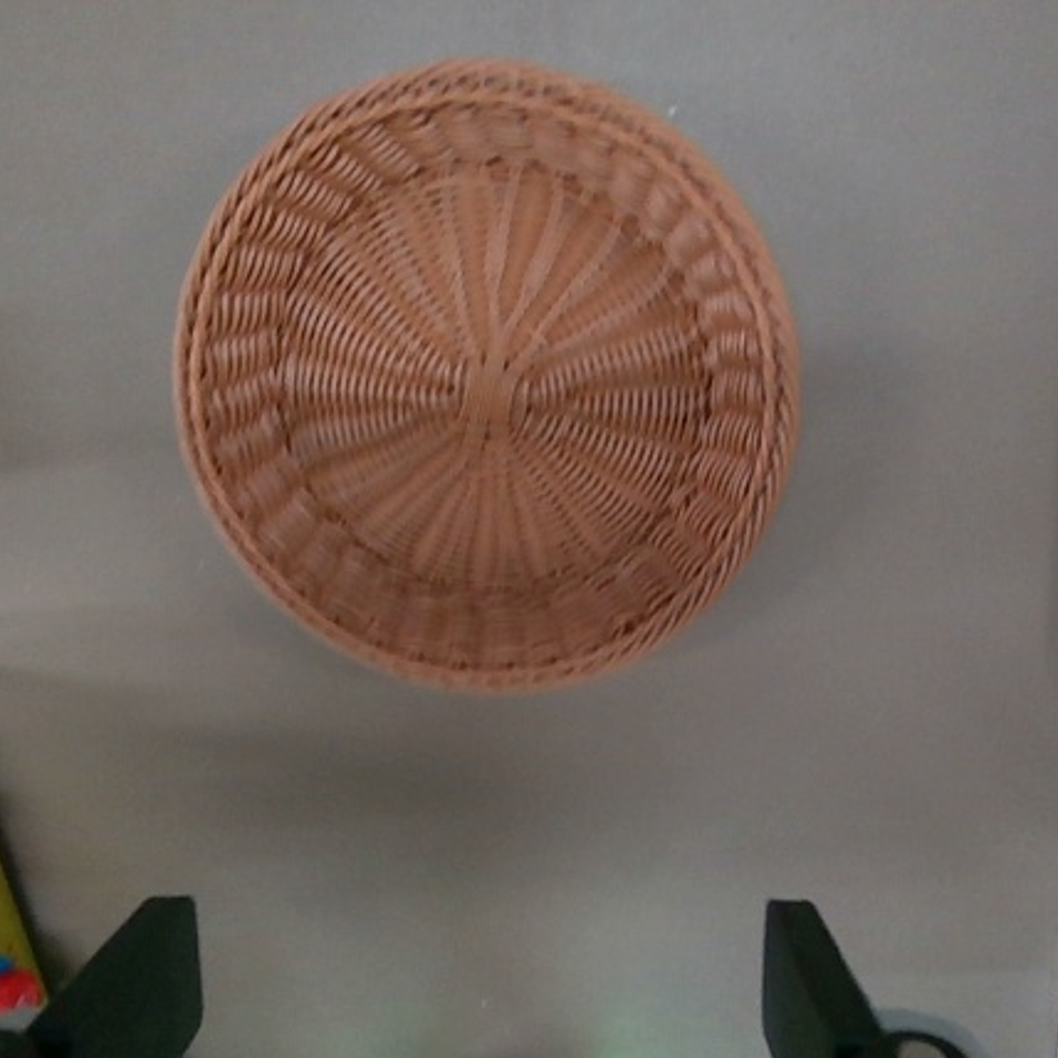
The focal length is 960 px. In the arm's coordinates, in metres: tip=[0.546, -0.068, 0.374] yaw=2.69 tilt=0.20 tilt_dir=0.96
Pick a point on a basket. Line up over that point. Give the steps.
Basket: at (485, 339)
Going straight down, the gripper lands at: (554, 460)
Gap right in the image ≈ -0.033 m
Gap up in the image ≈ 0.062 m
Image right, in the arm's axes = (cos(yaw), sin(yaw)) = (cos(2.69), sin(2.69)) = (-0.900, 0.436)
Image up, in the arm's axes = (-sin(yaw), cos(yaw)) = (-0.436, -0.900)
Move = gap right × image right + gap up × image up = -0.033 × (-0.900, 0.436) + 0.062 × (-0.436, -0.900) = (0.003, -0.070) m
Target = tip + move = (0.546, -0.068) + (0.003, -0.070) = (0.549, -0.138) m
Distance to move = √(0.003² + (-0.070)²) = 0.070 m
Lined up to begin with (within 0.02 m)? 0.070 ≥ 0.02, so no
